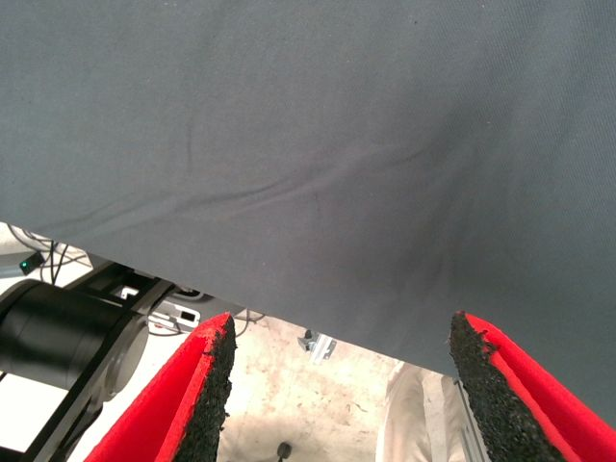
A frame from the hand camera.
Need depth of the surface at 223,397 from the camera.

8.5 cm or so.

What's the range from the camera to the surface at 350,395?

I'd estimate 156.9 cm.

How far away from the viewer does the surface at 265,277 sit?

23.6 cm from the camera.

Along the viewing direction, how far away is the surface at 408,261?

About 22.1 cm from the camera.

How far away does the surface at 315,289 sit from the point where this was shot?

The camera is 23.7 cm from the surface at 315,289.

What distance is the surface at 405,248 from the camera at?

The depth is 21.8 cm.

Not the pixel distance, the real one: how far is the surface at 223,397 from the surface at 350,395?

roughly 162.4 cm

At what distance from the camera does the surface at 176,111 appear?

19.2 cm, roughly.

